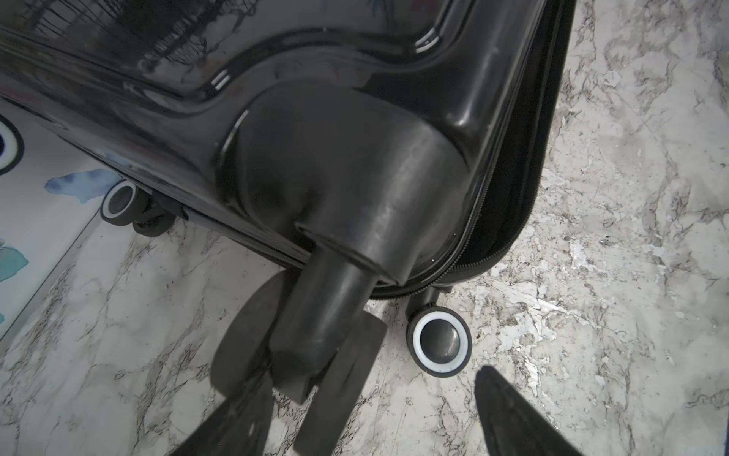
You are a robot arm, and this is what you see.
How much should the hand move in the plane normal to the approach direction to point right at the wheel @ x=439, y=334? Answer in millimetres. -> right 65 mm, then down 93 mm
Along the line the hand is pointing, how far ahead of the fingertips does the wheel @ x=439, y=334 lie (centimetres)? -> 10.3 cm
